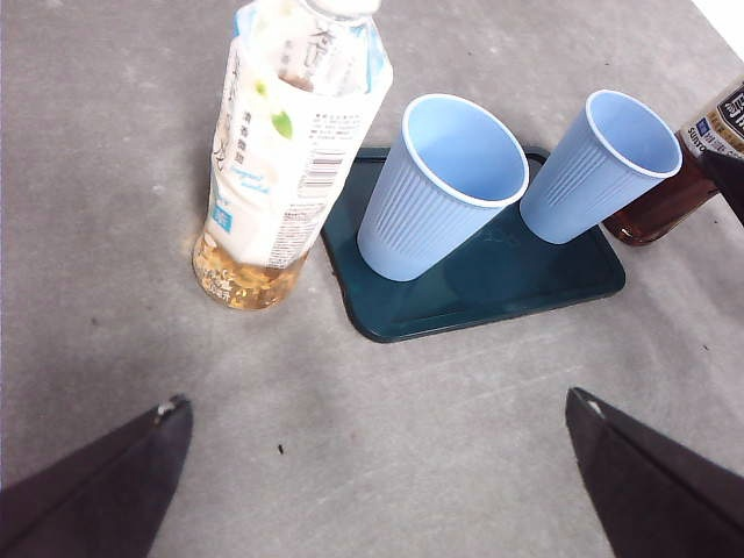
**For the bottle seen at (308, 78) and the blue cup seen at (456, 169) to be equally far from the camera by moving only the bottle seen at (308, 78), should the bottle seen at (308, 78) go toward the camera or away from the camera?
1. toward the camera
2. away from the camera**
2. away from the camera

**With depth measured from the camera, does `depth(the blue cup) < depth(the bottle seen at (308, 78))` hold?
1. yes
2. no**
2. no

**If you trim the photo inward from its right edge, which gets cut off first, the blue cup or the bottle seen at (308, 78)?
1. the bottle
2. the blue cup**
2. the blue cup

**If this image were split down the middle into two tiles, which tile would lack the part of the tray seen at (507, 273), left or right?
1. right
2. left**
2. left

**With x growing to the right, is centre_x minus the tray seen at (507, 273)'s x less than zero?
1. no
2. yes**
2. yes

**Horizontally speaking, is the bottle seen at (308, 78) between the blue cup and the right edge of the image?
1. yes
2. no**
2. no

